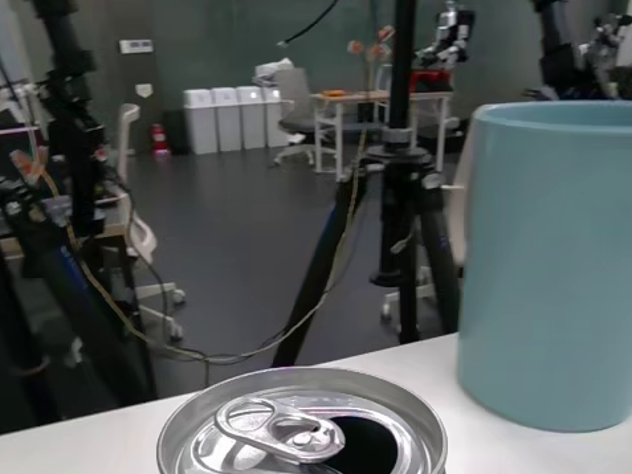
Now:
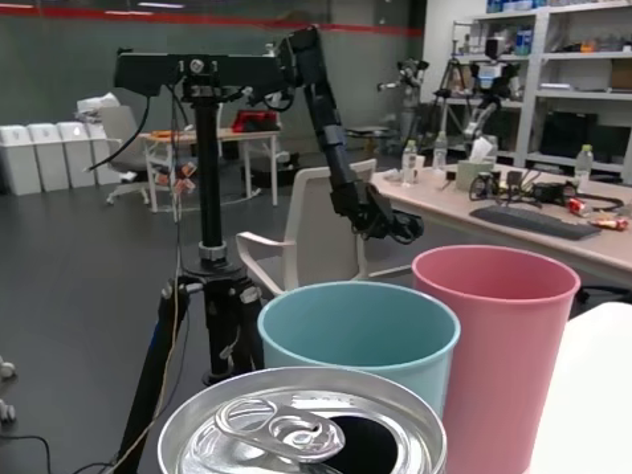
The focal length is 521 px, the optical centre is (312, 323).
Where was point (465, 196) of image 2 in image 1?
out of view
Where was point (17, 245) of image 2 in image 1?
[194, 196]
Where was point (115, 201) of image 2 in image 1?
[282, 162]
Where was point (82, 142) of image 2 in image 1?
[257, 105]
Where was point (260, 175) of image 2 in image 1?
[426, 141]
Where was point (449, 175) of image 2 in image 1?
out of view
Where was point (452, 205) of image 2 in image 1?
out of view
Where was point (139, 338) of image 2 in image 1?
[295, 283]
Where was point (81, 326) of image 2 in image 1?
[243, 268]
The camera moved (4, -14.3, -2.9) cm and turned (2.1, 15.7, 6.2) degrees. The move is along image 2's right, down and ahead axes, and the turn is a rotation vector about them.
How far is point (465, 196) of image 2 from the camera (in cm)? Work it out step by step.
Same point in image 1: out of view, so can't triangulate
Estimated depth ≈ 225.7 cm
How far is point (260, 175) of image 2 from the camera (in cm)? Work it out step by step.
Same point in image 1: (426, 141)
Lens distortion: small
Corrected for the turn = (426, 141) rotated by (-2.1, -15.7, -6.2) degrees = (263, 162)
Disparity in y = 162 − 175 = -13 px
Pixels from centre = 162 − 323 = -161 px
Depth = (focal length × move down − pixels from centre × move ahead) / disparity = (521 × (-14.3) − (-161) × (-2.9)) / (-13) = (-7450.3 − 466.9) / (-13) = -7917.2 / (-13) = 609.0 cm
